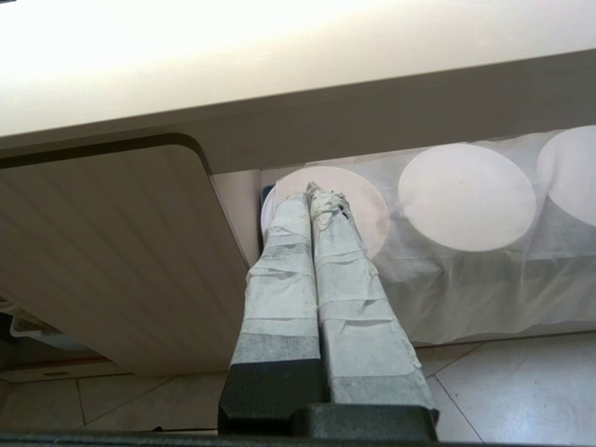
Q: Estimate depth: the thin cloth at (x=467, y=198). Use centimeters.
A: 77.6
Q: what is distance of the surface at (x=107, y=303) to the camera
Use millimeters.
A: 682
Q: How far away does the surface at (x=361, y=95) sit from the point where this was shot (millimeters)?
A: 356
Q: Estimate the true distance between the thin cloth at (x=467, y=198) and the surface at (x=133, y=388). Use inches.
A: 40.1
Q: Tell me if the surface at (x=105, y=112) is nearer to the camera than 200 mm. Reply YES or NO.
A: NO.
